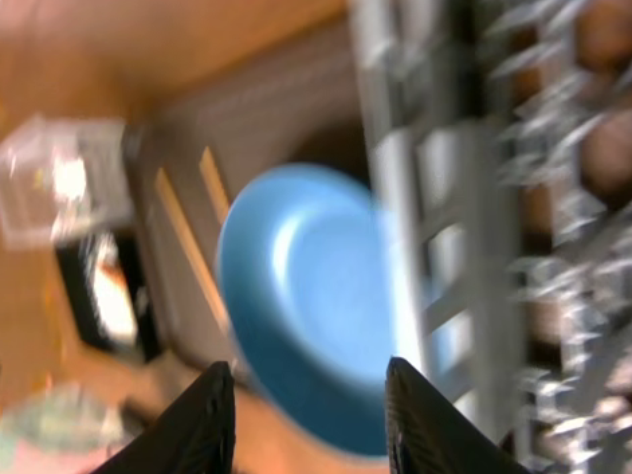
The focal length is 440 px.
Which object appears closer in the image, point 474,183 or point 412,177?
point 412,177

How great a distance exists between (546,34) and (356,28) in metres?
0.113

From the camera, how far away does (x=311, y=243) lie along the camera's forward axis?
339 mm

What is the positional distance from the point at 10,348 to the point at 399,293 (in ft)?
3.457

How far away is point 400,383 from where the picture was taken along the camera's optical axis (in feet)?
0.272

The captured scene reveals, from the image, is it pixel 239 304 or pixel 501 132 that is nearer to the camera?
pixel 501 132

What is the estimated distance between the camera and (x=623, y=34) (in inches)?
7.25

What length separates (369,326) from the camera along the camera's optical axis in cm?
31.8

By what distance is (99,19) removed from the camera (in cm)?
49.9

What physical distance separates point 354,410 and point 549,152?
8.75 inches

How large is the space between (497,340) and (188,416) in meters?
0.190

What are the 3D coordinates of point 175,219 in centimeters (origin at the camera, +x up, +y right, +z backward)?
(1.9, -15.7, -47.8)

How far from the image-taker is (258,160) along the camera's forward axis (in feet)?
1.185

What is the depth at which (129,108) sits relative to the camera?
0.498m

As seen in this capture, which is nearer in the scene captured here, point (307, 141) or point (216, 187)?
point (307, 141)

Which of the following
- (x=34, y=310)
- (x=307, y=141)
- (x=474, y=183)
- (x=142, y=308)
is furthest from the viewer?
(x=34, y=310)

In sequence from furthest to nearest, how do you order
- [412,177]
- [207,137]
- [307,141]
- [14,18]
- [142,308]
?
1. [14,18]
2. [142,308]
3. [207,137]
4. [307,141]
5. [412,177]

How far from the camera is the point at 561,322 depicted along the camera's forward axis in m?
0.228

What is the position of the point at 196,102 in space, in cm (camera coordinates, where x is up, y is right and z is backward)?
(12.4, -11.1, -39.7)

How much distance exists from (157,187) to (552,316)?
0.408 meters

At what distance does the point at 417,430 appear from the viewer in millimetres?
72

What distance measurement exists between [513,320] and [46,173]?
0.601 metres

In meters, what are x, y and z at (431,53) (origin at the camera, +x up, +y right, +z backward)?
(0.074, 0.046, -0.176)
